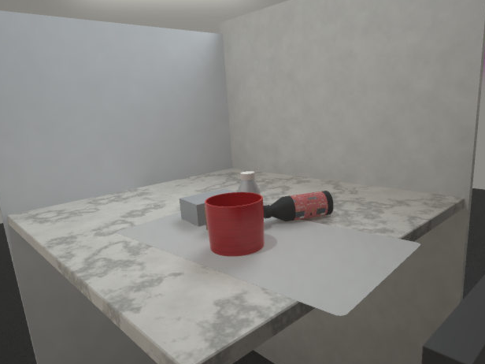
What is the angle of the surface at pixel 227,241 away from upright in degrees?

roughly 2 deg

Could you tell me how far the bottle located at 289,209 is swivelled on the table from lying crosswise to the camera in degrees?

roughly 16 deg

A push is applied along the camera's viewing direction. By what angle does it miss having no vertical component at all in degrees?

roughly 12 deg

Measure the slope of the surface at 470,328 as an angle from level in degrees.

roughly 0 deg

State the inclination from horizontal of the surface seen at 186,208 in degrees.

roughly 90 deg

